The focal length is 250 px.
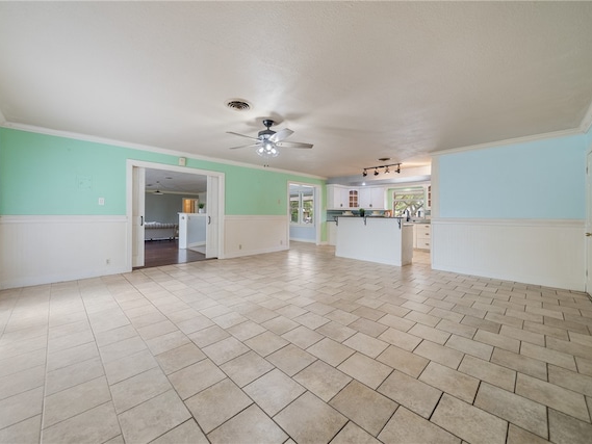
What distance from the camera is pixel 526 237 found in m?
4.08

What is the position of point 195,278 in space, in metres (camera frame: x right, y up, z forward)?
(-1.73, -0.96, 4.15)

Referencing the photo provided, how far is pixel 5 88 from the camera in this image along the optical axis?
8.21 ft

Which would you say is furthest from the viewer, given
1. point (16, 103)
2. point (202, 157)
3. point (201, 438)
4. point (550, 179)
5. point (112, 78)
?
point (202, 157)

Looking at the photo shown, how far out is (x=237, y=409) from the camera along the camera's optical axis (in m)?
1.38

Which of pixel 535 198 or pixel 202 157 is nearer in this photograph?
pixel 535 198

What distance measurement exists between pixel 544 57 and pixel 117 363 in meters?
4.12

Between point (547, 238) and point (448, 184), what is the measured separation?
1654mm

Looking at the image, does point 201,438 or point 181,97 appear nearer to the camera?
point 201,438

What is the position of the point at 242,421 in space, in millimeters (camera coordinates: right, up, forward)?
(-285, -1064, 1299)

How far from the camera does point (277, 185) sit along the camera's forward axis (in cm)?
717

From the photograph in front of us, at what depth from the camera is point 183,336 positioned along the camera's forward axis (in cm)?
219

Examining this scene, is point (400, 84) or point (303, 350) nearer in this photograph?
point (303, 350)

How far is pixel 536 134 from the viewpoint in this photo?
3932 mm

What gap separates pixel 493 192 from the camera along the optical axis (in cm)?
438

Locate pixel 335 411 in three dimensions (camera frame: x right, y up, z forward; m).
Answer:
(0.22, -1.06, 1.38)

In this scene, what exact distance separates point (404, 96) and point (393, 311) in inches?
93.5

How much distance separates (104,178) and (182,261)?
87.8 inches

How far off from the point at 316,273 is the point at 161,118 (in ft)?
11.4

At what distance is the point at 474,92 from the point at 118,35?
3252mm

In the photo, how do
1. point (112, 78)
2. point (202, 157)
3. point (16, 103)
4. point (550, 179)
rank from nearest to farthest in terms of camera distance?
1. point (112, 78)
2. point (16, 103)
3. point (550, 179)
4. point (202, 157)

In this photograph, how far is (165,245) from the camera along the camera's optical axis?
822cm

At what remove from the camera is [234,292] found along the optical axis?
3403 mm
